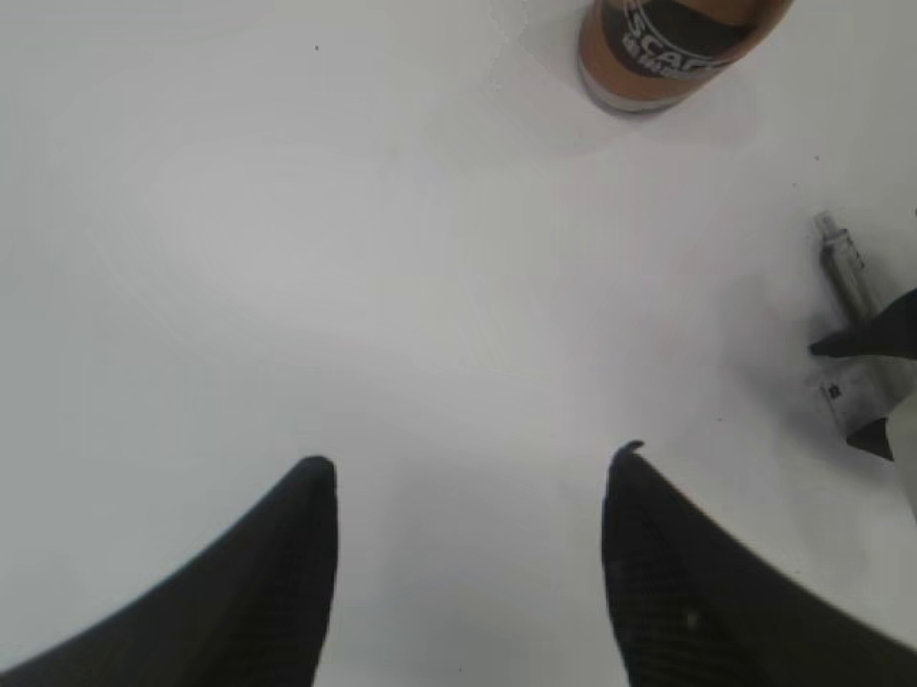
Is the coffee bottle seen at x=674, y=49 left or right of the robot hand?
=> Pretty sure it's right.
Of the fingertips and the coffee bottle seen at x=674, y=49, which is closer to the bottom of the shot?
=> The fingertips are nearer the bottom of the shot than the coffee bottle seen at x=674, y=49.
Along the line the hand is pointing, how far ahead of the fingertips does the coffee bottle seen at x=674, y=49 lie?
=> 16.9 centimetres more.
